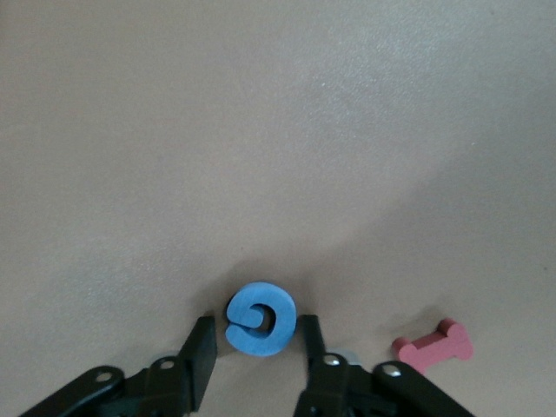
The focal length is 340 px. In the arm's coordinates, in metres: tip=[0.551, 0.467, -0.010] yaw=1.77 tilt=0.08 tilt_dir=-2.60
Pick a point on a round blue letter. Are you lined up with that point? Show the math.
Round blue letter: pixel (261, 319)
Where the gripper would land: (257, 332)
Error right in the image ≈ 0.003 m
Error up in the image ≈ 0.012 m
Image right, in the arm's axes = (cos(yaw), sin(yaw)) = (cos(1.77), sin(1.77)) = (-0.198, 0.980)
Image up, in the arm's axes = (-sin(yaw), cos(yaw)) = (-0.980, -0.198)
Move = error right × image right + error up × image up = 0.003 × (-0.198, 0.980) + 0.012 × (-0.980, -0.198) = (-0.012, 0.001) m
New position = tip + move = (0.551, 0.467) + (-0.012, 0.001) = (0.539, 0.468) m
Length of the move = √((-0.012)² + 0.001²) = 0.012 m
Lined up (within 0.02 m)? 0.012 < 0.02, so yes
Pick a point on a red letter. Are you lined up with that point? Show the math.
Red letter: pixel (434, 343)
Where the gripper would land: (257, 332)
Error right in the image ≈ 0.081 m
Error up in the image ≈ -0.001 m
Image right, in the arm's axes = (cos(yaw), sin(yaw)) = (cos(1.77), sin(1.77)) = (-0.198, 0.980)
Image up, in the arm's axes = (-sin(yaw), cos(yaw)) = (-0.980, -0.198)
Move = error right × image right + error up × image up = 0.081 × (-0.198, 0.980) + (-0.001) × (-0.980, -0.198) = (-0.015, 0.080) m
New position = tip + move = (0.551, 0.467) + (-0.015, 0.080) = (0.536, 0.547) m
Length of the move = √((-0.015)² + 0.080²) = 0.081 m
Lined up (within 0.02 m)? 0.081 ≥ 0.02, so no
